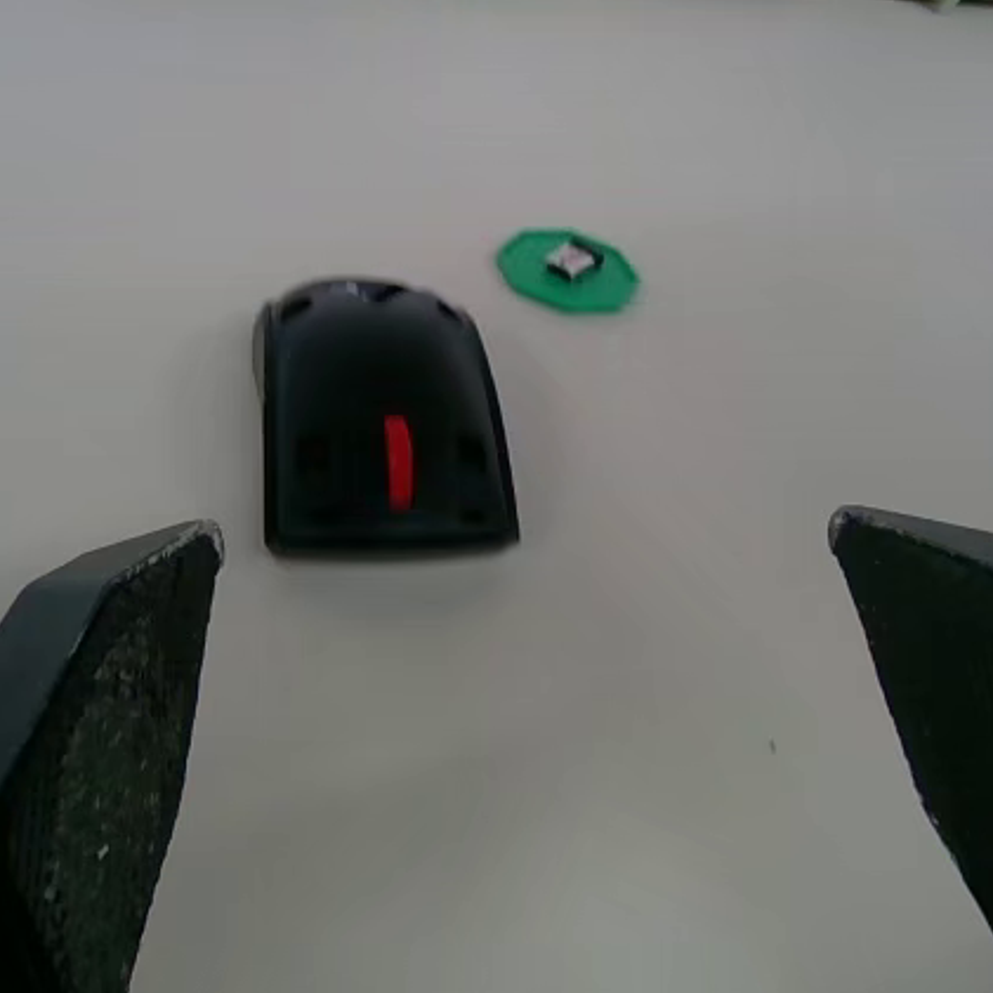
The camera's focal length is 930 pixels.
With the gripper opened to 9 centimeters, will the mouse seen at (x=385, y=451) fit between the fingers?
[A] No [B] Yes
B
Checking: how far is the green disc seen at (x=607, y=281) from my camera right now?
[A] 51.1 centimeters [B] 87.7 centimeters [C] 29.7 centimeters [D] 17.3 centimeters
C
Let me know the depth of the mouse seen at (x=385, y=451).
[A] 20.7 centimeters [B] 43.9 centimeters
A
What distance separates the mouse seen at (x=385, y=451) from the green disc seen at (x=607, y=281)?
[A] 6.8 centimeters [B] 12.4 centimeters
B
